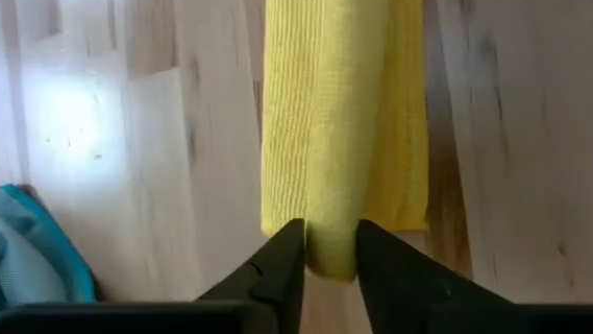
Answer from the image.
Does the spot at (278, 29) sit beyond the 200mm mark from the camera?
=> nope
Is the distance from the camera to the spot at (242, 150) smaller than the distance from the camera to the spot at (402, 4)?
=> nope
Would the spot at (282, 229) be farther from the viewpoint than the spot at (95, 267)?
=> nope
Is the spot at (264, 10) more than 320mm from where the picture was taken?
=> nope
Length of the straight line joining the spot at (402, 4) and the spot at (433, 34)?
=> 34mm
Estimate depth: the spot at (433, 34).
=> 138mm
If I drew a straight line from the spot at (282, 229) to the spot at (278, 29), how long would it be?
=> 70mm
